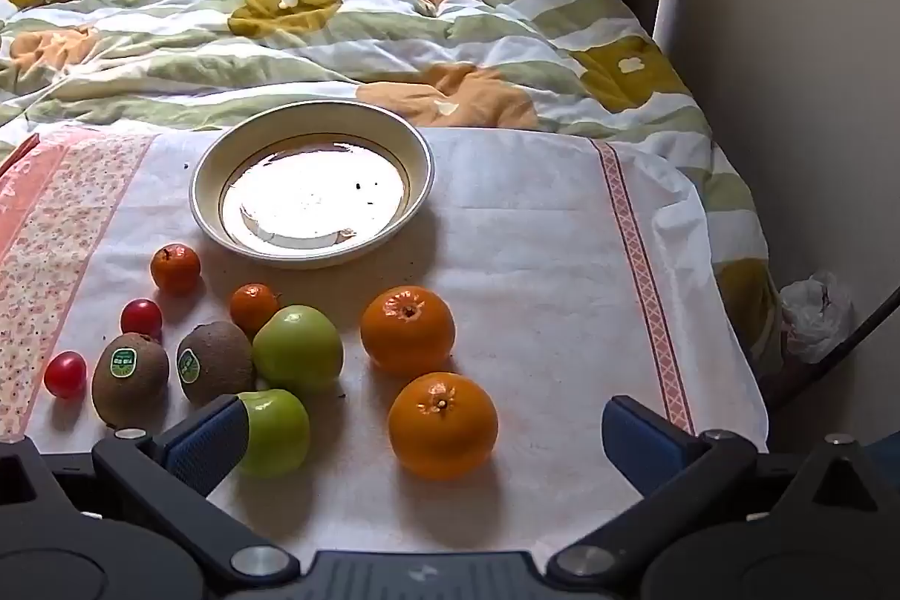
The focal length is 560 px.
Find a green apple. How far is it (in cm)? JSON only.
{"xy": [278, 424], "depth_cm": 29.6}
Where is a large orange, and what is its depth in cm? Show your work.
Location: (443, 424)
Edge pixels: (393, 449), (491, 401)
Apparent size = √((491 - 393)² + (449 - 401)²) = 109 px
Physical size ≈ 6.1 cm
Depth = focal length · physical size / apparent size = 560 · 6.1 / 109 = 31.3 cm
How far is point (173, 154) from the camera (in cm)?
51.0
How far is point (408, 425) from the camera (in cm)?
29.4
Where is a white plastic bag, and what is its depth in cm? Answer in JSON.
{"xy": [819, 310], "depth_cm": 71.0}
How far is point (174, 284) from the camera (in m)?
0.39
